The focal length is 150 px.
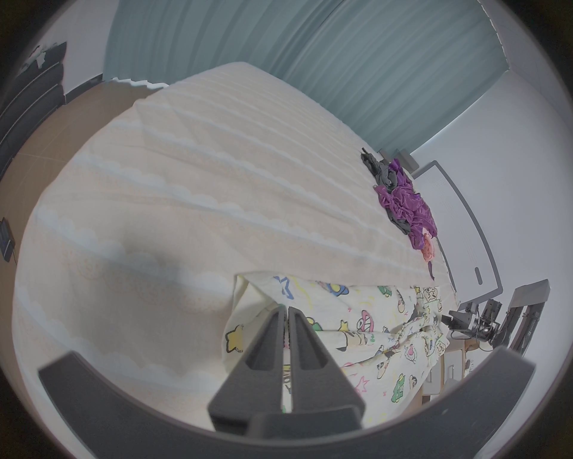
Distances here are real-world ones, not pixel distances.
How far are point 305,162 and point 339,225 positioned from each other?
0.144 m

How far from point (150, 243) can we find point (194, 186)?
74mm

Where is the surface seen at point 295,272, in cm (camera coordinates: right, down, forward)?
(1.0, 4.6, 16.3)

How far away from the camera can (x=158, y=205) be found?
117mm

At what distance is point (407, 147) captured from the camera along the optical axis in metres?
1.474

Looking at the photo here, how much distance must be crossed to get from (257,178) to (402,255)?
427 millimetres

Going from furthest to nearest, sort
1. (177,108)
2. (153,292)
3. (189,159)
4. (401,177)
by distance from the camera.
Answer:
(401,177), (177,108), (189,159), (153,292)

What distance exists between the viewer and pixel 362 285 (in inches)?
8.33

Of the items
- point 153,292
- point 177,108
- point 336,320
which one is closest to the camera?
point 153,292

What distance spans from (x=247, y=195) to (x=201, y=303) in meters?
0.123

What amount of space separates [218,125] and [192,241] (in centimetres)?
20.5

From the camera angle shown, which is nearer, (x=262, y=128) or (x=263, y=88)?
(x=262, y=128)

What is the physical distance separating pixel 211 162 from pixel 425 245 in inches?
31.05

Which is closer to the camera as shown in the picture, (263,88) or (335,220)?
(335,220)

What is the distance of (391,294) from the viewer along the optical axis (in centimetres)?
21.9

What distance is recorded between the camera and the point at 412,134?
1278 millimetres

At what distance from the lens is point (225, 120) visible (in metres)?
0.229

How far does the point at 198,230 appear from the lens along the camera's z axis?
0.130m

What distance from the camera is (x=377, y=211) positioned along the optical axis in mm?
391

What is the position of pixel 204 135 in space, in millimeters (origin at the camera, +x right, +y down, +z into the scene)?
(-116, -136, 187)

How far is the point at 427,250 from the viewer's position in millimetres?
513

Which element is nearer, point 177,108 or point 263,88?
point 177,108

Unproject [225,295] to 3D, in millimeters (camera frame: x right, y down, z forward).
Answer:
(-49, 53, 117)
